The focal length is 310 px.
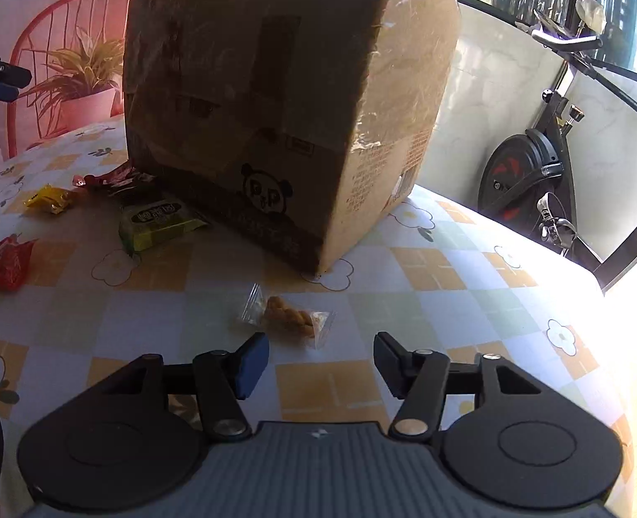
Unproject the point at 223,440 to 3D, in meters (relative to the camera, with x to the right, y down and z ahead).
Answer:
(-0.019, 0.036, 0.052)

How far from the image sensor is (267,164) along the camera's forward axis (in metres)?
0.19

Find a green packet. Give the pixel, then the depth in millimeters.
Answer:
(155, 228), 214 millimeters

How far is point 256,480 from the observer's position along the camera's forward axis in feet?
0.14

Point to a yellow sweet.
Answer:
[49, 199]

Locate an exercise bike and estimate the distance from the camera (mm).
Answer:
[529, 170], 867 mm

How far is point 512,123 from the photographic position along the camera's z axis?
113.6 centimetres

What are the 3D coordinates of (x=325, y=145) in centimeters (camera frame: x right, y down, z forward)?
(0.4, -6.3, 16.4)

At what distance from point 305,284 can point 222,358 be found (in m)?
0.13

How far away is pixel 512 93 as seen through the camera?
104.4 centimetres

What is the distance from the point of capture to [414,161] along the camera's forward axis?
0.967 feet

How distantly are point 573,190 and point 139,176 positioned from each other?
1054mm

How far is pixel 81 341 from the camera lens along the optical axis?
0.14 metres

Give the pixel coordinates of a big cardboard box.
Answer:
(255, 112)

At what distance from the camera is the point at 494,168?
111.5 cm

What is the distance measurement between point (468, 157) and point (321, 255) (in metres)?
1.37

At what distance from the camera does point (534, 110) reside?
1061 mm

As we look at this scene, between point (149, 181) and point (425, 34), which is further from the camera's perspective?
point (149, 181)

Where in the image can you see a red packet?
(8,258)

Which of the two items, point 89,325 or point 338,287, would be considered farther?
point 338,287

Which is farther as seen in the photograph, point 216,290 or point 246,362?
point 216,290

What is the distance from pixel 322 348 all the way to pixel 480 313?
135 millimetres
